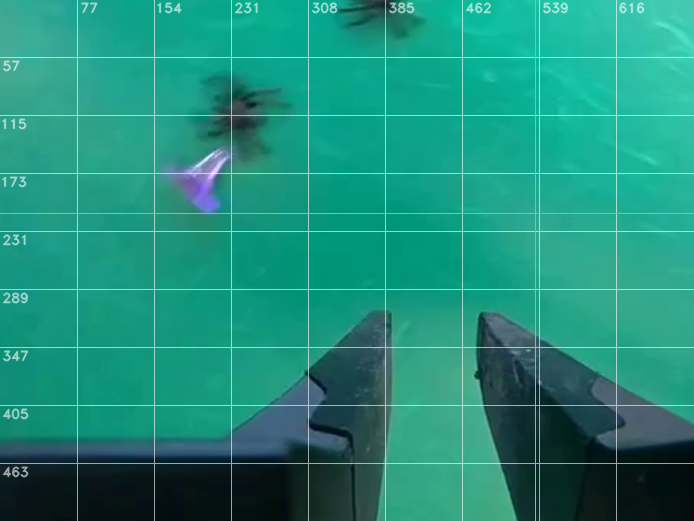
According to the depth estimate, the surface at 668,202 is 188 mm from the camera.
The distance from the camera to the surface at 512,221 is 190 mm.
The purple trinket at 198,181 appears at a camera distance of 192 mm.
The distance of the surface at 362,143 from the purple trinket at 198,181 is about 63 mm.
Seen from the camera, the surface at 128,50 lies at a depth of 189 mm.
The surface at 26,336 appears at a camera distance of 201 mm.
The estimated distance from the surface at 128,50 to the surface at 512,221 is 157 mm.
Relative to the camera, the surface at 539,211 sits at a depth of 190 mm.
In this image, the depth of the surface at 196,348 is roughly 199 mm.
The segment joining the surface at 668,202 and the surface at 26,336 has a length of 258 mm.
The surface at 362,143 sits 189 mm from the camera.
